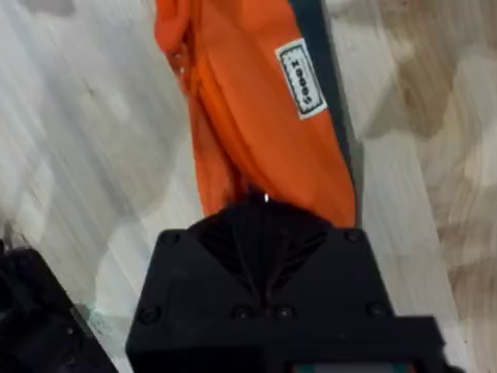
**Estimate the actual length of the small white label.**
It measures roughly 1.6 inches.

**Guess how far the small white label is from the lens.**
8.0 inches, roughly.

